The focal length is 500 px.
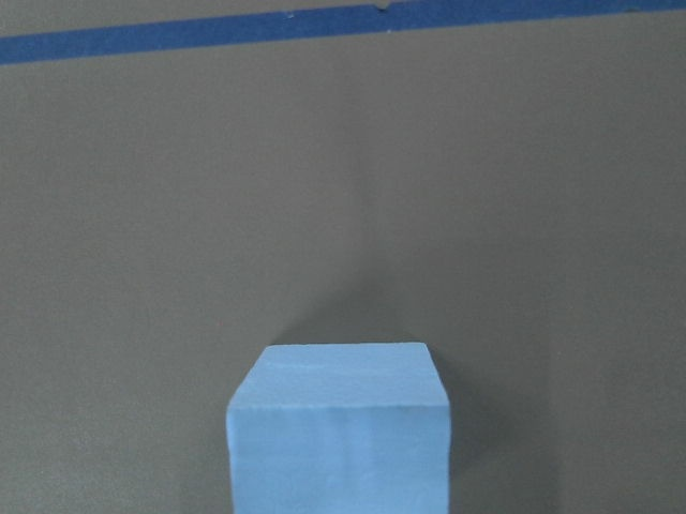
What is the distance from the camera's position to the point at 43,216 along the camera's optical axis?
0.623 feet

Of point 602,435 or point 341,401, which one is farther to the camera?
point 602,435

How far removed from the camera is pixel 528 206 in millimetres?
180

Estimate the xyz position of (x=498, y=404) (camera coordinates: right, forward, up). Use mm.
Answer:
(59, 189, -55)

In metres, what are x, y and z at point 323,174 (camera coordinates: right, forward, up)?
(-0.007, 0.183, 0.031)

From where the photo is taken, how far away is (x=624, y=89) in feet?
0.572

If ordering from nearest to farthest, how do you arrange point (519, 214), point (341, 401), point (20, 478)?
point (341, 401), point (519, 214), point (20, 478)

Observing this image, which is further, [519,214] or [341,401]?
[519,214]

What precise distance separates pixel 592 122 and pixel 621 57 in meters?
0.024

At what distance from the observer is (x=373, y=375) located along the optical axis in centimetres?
15.0

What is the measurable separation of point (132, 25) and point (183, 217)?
0.237ft

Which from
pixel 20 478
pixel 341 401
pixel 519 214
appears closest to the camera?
pixel 341 401

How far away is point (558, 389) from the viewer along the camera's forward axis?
18.7 cm

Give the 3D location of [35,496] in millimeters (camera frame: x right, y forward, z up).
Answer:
(-126, 203, -97)

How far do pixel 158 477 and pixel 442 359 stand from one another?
4.82 inches

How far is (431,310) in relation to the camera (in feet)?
0.611

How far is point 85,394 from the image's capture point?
197 mm

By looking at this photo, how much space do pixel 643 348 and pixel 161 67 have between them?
205 mm

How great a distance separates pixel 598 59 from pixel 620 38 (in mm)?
10

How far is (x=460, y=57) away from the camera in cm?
17.6

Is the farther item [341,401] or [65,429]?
[65,429]

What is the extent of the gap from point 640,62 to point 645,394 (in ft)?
0.395

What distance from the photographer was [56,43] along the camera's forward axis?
0.600 feet
